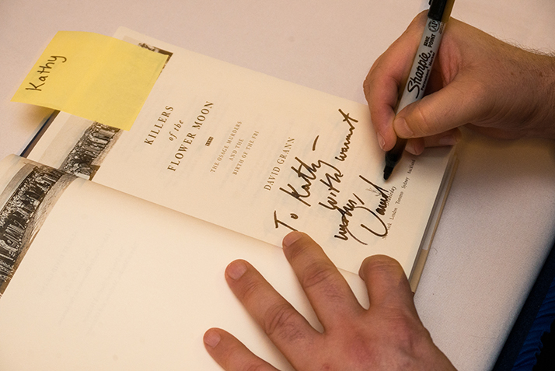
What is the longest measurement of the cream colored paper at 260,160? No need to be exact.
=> 234 mm.
